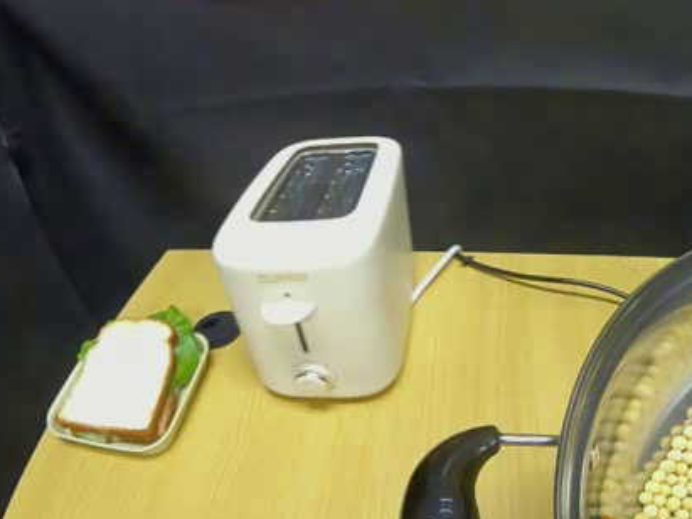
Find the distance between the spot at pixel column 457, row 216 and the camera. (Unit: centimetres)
Estimated at 68.5 cm.
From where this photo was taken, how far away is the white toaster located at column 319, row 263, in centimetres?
Maybe 34.7 cm.
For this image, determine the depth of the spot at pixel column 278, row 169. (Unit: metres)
Close to 0.468 m.
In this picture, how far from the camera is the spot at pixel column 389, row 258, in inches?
The depth is 15.9 in.
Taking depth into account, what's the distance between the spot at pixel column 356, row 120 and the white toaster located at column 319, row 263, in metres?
0.348 m or so.
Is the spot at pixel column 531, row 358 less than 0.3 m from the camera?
Nope.
